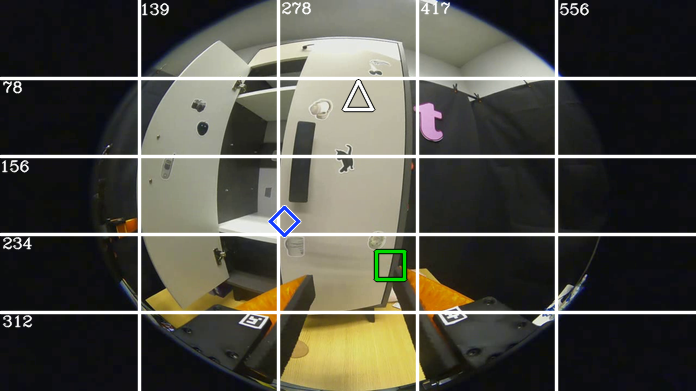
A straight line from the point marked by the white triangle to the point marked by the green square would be forty-eight centimetres long.
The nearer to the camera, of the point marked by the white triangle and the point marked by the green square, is the point marked by the white triangle.
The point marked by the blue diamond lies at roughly thirty-six centimetres from the camera.
